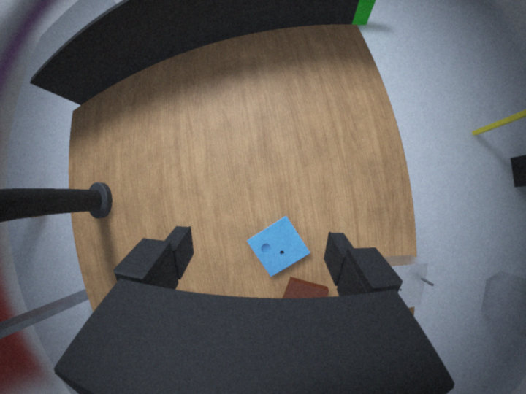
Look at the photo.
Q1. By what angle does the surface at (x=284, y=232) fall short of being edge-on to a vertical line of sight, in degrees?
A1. About 90°

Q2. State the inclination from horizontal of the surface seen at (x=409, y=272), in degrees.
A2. About 0°

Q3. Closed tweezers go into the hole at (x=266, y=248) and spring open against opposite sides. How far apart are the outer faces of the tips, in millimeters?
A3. About 18 millimetres

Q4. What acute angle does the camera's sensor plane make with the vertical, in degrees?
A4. About 83°

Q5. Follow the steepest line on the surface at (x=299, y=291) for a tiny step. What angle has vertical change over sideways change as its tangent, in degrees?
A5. About 0°

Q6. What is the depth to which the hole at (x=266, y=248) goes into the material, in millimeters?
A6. About 6 millimetres

